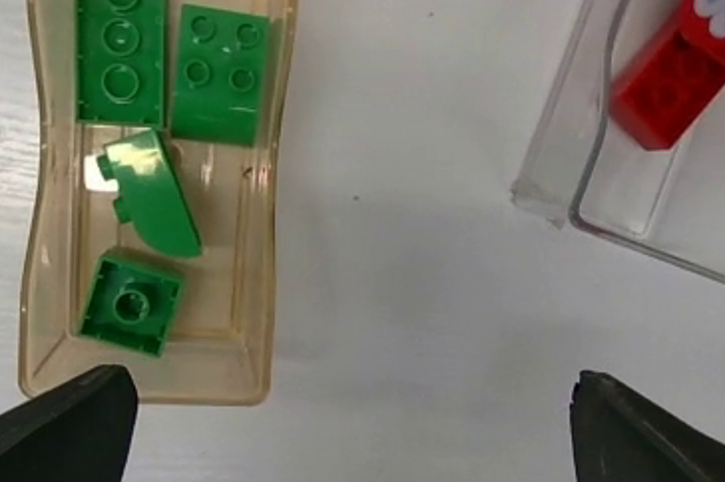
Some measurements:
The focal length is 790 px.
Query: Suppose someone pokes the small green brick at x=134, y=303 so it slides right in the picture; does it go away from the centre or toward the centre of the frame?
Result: Toward the centre.
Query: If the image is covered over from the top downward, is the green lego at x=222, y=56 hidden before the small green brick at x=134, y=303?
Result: Yes.
